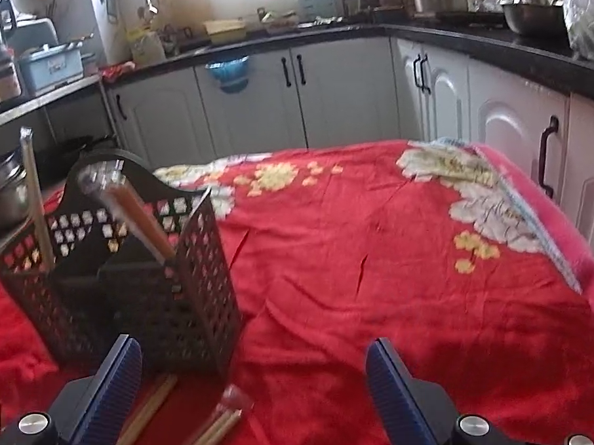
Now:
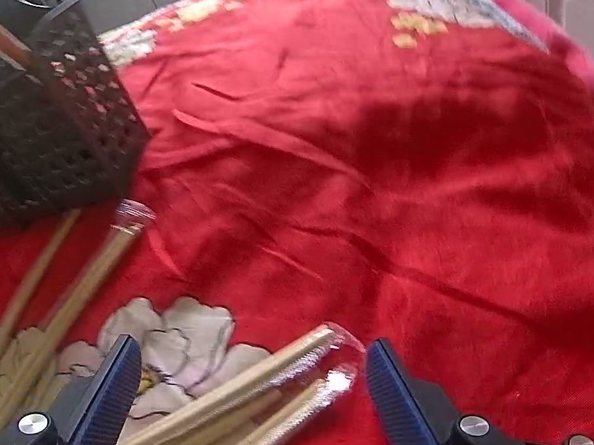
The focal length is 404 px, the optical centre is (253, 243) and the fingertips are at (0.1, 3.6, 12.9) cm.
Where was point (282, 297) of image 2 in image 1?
out of view
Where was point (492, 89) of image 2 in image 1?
[531, 333]
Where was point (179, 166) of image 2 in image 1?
[279, 367]
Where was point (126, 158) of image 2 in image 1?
[226, 342]
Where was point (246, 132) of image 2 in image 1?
[339, 351]
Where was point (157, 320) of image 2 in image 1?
out of view
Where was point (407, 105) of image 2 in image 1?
[466, 346]
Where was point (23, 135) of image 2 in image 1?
[141, 308]
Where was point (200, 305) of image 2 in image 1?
out of view
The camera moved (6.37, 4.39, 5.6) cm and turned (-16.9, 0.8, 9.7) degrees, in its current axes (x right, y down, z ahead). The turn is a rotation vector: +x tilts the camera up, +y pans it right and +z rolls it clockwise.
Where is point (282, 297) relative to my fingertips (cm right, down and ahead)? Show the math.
Same point in image 1: out of view, so can't triangulate
Depth ≈ 16.1 cm
Right of the camera = (x − centre x) × depth / focal length = (282 − 253) × 16.1 / 404 = 1.2 cm
Down from the camera = (y − centre y) × depth / focal length = (297 − 243) × 16.1 / 404 = 2.2 cm
Offset = (right, down, depth) − fingertips = (1.2, 2.2, 16.1) − (0.1, 3.6, 12.9) = (1.1, -1.4, 3.2) cm
Would the fingertips close on that exact spot? no
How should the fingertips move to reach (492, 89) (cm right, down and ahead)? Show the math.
Same point in image 1: (531, 333)
Lens distortion: too large to triangulate
Depth ≈ 17.7 cm
Right of the camera ≈ 12.8 cm
Down from the camera ≈ -8.3 cm
Offset = (right, down, depth) − fingertips = (12.8, -8.3, 17.7) − (0.1, 3.6, 12.9) = (12.7, -11.9, 4.8) cm
Would the fingertips close on that exact spot? no
